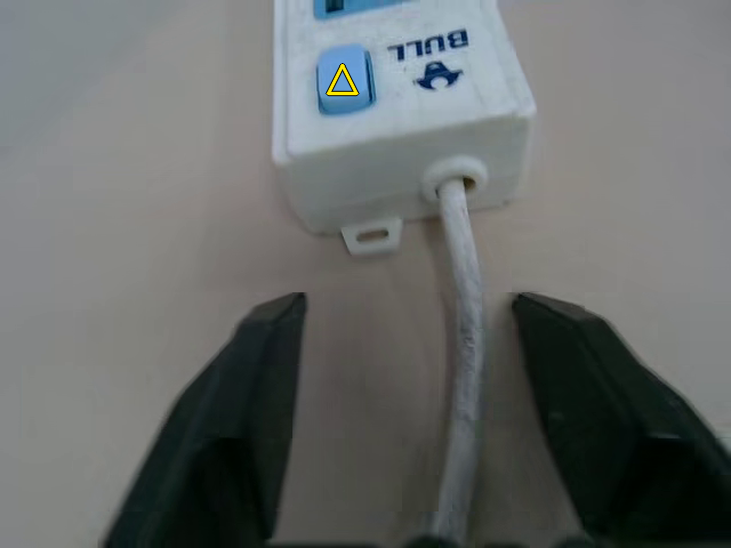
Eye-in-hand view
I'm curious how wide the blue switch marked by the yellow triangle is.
around 1.2 centimeters
